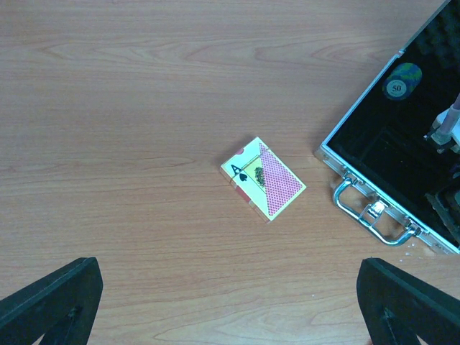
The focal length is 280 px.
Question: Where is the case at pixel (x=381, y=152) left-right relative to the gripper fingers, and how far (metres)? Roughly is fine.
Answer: Roughly 0.21 m to the right for the case at pixel (x=381, y=152).

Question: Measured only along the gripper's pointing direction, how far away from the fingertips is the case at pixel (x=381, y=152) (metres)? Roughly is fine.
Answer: Around 0.29 m forward.

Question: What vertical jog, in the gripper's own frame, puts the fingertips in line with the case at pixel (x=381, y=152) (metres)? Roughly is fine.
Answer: In the tool frame, the vertical correction needed to align with the case at pixel (x=381, y=152) is 0.06 m down.

